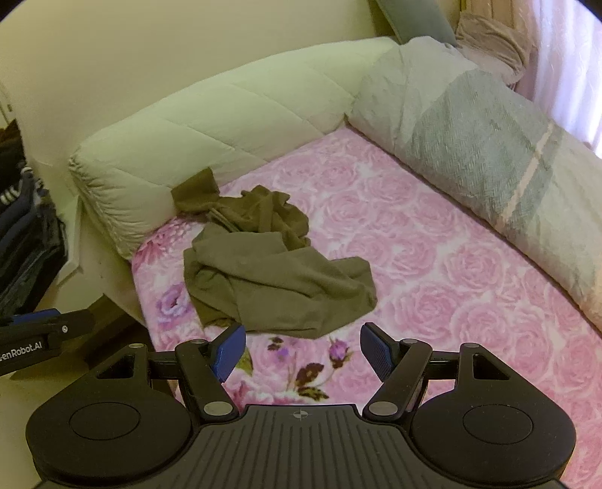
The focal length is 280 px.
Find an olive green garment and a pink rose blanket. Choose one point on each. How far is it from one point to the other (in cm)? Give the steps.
Olive green garment: pixel (243, 277), depth ≈ 46.4 cm
Pink rose blanket: pixel (450, 284), depth ≈ 47.9 cm
Offset in the image plane ≈ 38.0 cm
Depth offset = 47.9 - 46.4 = 1.5 cm
Total distance = sqrt(offset in the image plane^2 + depth offset^2) = sqrt(38.0^2 + 1.5^2) = 38.0 cm
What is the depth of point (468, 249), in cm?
51.5
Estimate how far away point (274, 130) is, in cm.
72.2
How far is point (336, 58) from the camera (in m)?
0.71
